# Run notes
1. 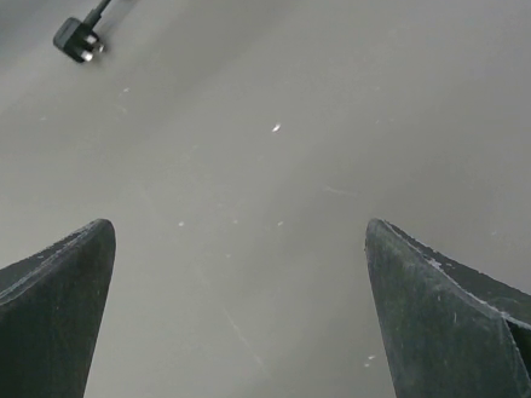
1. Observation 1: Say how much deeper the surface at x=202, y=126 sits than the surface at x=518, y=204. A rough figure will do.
9 cm
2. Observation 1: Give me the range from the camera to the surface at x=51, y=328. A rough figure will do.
10 cm
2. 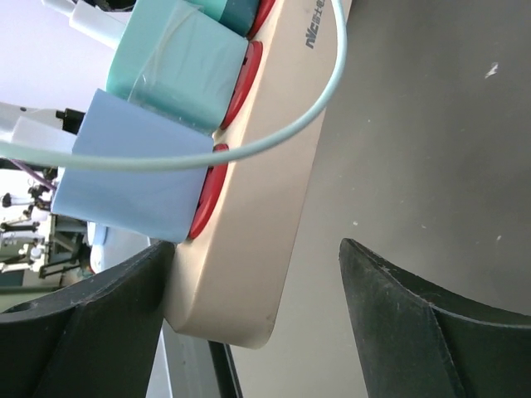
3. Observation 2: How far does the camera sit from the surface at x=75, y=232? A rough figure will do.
343 cm
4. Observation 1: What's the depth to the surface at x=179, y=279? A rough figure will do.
36 cm
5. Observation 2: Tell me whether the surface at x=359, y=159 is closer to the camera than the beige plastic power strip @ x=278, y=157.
no
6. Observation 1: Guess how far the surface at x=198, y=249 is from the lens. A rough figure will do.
37 cm
